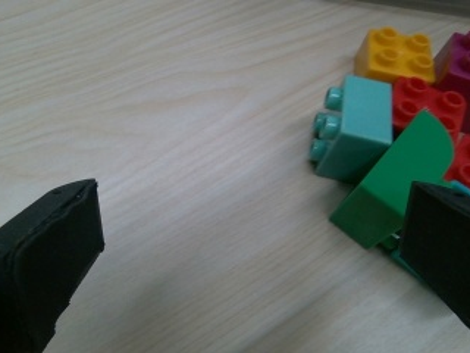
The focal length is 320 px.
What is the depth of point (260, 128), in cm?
15.5
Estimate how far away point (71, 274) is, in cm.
7.2
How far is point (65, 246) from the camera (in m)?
0.069
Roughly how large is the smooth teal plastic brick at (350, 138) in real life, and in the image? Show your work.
Real size: about 4.4 cm
Endpoints: (342, 180), (364, 78)
Size in pixels = sqrt((364 - 342)^2 + (180 - 78)^2) = 104 px
